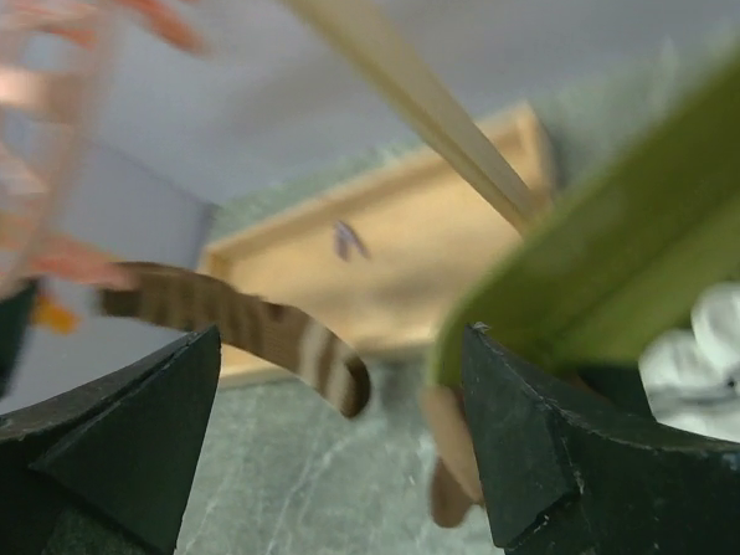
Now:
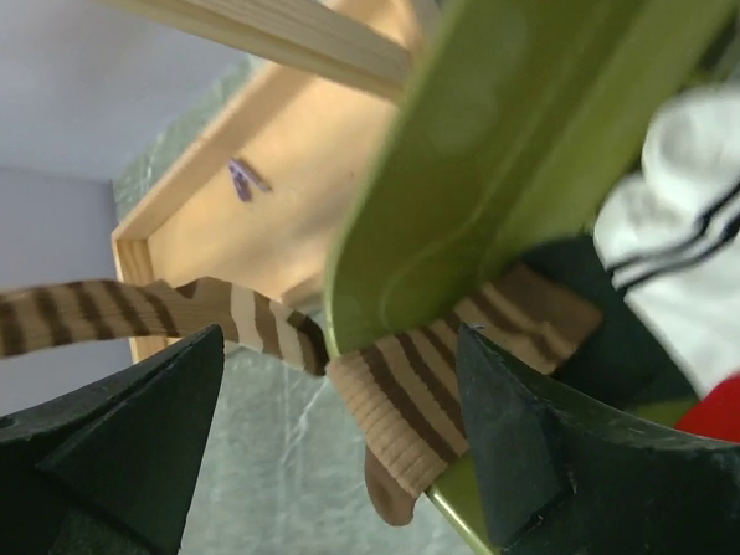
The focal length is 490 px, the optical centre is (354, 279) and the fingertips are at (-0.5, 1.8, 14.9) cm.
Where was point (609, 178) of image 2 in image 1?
[662, 327]
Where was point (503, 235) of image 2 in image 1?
[565, 346]
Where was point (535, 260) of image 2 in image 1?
[588, 375]
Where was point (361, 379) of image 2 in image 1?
[450, 407]
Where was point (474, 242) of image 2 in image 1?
[535, 344]
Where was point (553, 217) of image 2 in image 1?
[613, 343]
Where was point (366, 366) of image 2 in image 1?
[454, 399]
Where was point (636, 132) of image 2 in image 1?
[690, 299]
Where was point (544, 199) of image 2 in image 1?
[608, 326]
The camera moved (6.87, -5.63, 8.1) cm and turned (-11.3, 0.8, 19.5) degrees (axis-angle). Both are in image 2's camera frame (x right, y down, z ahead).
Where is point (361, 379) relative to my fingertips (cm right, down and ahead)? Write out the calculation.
In image 1: (450, 407)
Lens distortion: small
Corrected for the turn = (450, 407) rotated by (11.3, -0.8, -19.5) degrees = (461, 272)
Disparity in y = 272 - 379 = -107 px
Pixels from centre = 272 - 279 = -7 px
Depth = (focal length · move down - pixels from centre · move ahead) / disparity = (490 · (-5.63) - (-7) · 8.1) / (-107) = (-2758.7 - (-56.7)) / (-107) = -2702 / (-107) = 25.3 cm
Right of the camera = (x - centre x) · depth / focal length = (361 - 354) · 25.3 / 490 = 0.4 cm
Down from the camera = (y - centre y) · depth / focal length = (379 - 279) · 25.3 / 490 = 5.2 cm
From the fingertips = (right, down, depth) - fingertips = (0.4, 5.2, 25.3) - (-0.5, 1.8, 14.9) = (0.9, 3.4, 10.4) cm
Between the fingers? no
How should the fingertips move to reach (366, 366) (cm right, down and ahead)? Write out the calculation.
In image 1: (454, 399)
Lens distortion: small
Corrected for the turn = (454, 399) rotated by (11.3, -0.8, -19.5) degrees = (462, 264)
Disparity in y = 264 - 366 = -102 px
Pixels from centre = 264 - 279 = -15 px
Depth = (focal length · move down - pixels from centre · move ahead) / disparity = (490 · (-5.63) - (-15) · 8.1) / (-102) = (-2758.7 - (-121.5)) / (-102) = -2637.2 / (-102) = 25.9 cm
Right of the camera = (x - centre x) · depth / focal length = (366 - 354) · 25.9 / 490 = 0.6 cm
Down from the camera = (y - centre y) · depth / focal length = (366 - 279) · 25.9 / 490 = 4.6 cm
From the fingertips = (right, down, depth) - fingertips = (0.6, 4.6, 25.9) - (-0.5, 1.8, 14.9) = (1.1, 2.8, 11.0) cm
Between the fingers? no
